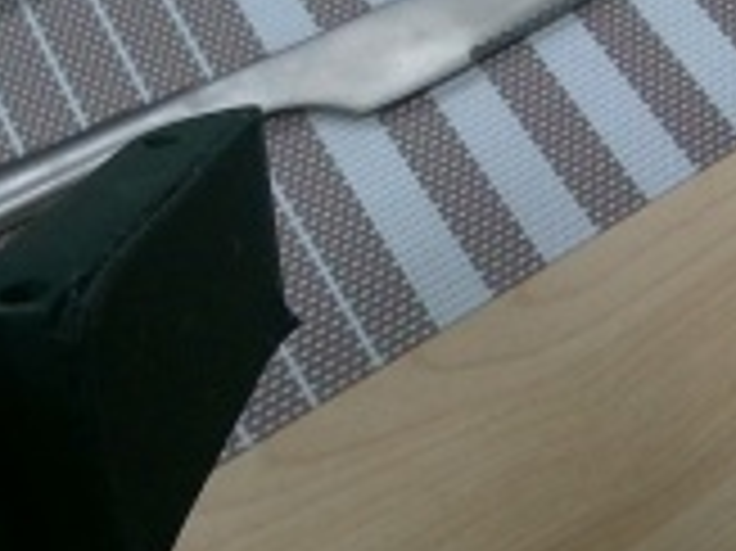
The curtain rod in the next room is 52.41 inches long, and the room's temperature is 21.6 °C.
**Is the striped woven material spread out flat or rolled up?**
It is spread out flat on the wooden surface.

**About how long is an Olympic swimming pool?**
50 metres

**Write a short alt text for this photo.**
A metal table knife lies across a striped woven placemat on a light wooden table, with a dark gripper finger in the foreground.

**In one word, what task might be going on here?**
Table-setting

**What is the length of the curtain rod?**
52.41 inches

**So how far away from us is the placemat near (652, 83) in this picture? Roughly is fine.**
7 inches

